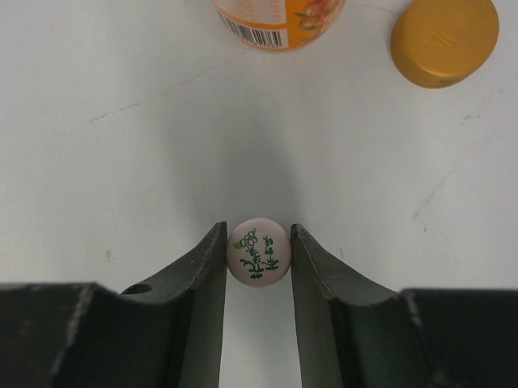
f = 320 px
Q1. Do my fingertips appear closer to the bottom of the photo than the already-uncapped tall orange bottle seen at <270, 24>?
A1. Yes.

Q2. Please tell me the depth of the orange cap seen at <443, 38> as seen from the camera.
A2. I'd say 12.9 centimeters.

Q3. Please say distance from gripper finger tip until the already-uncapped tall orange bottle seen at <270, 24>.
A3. Around 8.7 centimeters, I'd say.

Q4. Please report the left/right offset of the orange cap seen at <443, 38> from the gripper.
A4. Approximately 7.6 centimeters to the right.

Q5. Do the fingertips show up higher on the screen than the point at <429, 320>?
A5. Yes.

